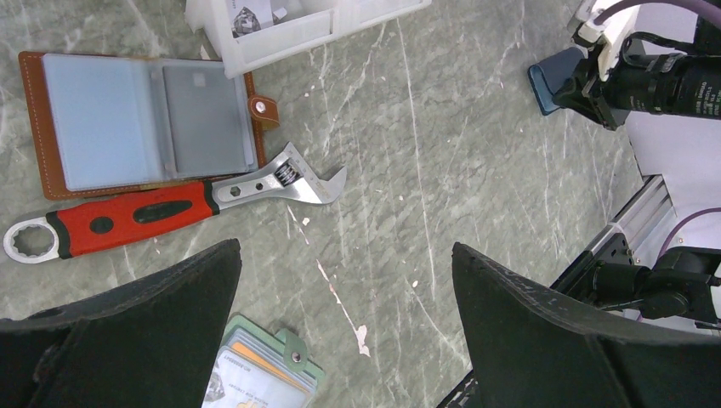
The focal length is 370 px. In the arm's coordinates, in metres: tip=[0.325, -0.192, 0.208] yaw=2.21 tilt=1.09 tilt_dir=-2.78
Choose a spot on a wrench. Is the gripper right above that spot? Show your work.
Wrench: pixel (99, 225)
Going straight down, the gripper lands at: (247, 251)
Offset right in the picture ≈ -0.108 m
Offset up in the picture ≈ 0.016 m
Picture right, in the arm's axes = (cos(yaw), sin(yaw)) = (cos(2.21), sin(2.21)) = (-0.597, 0.803)
Picture up, in the arm's axes = (-sin(yaw), cos(yaw)) = (-0.803, -0.597)
Move = offset right × picture right + offset up × picture up = -0.108 × (-0.597, 0.803) + 0.016 × (-0.803, -0.597) = (0.052, -0.096) m
Goal = tip + move = (0.325, -0.192) + (0.052, -0.096) = (0.377, -0.288) m
Length of the move = √(0.052² + (-0.096)²) = 0.109 m
Lined up (within 0.02 m)? 0.109 ≥ 0.02, so no
